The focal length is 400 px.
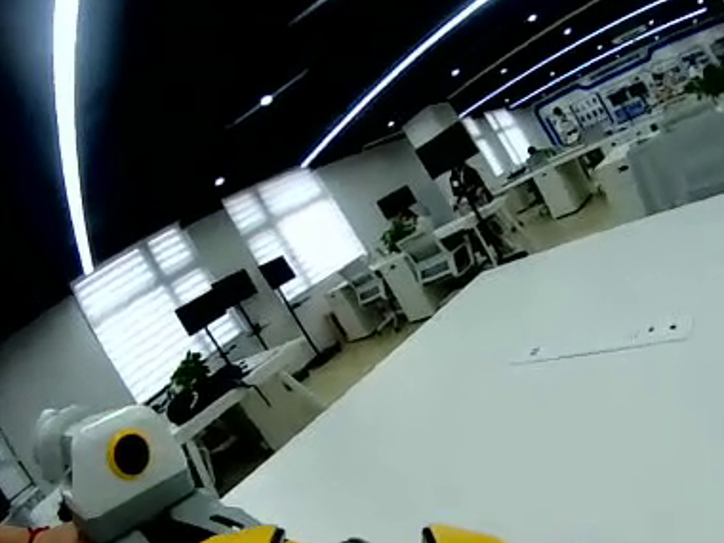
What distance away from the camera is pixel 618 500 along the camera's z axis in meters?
0.243

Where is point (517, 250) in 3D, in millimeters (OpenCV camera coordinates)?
(1717, -277, 4252)

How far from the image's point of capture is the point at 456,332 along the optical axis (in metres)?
0.919

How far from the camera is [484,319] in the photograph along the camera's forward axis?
2.904 feet

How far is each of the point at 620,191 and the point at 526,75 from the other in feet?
15.858

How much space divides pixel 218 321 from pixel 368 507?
461.3 centimetres

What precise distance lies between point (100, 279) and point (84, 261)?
505 mm

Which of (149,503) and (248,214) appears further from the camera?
(248,214)

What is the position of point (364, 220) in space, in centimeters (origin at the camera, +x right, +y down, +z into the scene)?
(4.5, -79.3, 614.2)

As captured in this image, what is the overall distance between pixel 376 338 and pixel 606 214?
3158mm

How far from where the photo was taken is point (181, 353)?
425.5cm

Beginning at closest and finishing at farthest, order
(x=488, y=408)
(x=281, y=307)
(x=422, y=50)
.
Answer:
(x=488, y=408) → (x=422, y=50) → (x=281, y=307)

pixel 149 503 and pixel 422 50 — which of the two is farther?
pixel 422 50

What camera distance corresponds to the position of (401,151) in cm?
700.4

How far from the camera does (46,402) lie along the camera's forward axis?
3218 mm

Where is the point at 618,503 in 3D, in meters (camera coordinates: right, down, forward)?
(0.215, 0.179, 0.239)

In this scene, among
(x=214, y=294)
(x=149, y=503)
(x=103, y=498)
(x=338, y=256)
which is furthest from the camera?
(x=338, y=256)

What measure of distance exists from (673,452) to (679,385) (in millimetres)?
98

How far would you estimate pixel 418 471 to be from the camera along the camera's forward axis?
1.518ft

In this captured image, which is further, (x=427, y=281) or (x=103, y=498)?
(x=427, y=281)

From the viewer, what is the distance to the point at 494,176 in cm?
592.7

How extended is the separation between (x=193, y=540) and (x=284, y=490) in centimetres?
48.2

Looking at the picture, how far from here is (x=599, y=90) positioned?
5.681 metres
